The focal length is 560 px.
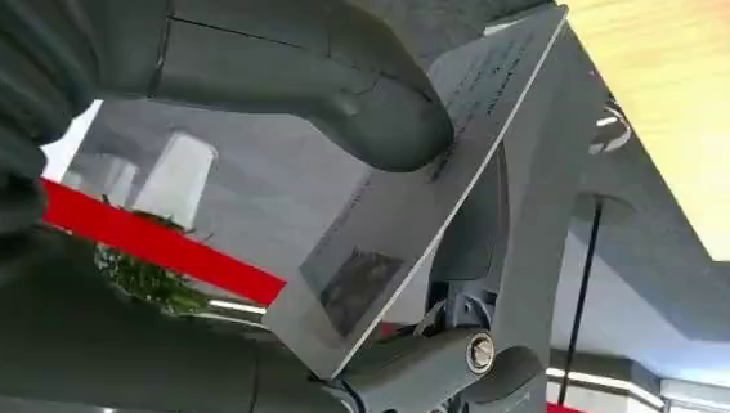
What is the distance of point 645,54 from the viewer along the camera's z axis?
27.7 cm

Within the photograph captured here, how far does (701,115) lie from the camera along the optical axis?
30.3 cm

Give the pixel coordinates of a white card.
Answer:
(417, 188)

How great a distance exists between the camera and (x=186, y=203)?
286.4 cm

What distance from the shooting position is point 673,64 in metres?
0.275

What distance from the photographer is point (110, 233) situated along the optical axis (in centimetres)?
73.5

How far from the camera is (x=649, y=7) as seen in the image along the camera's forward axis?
0.818 feet
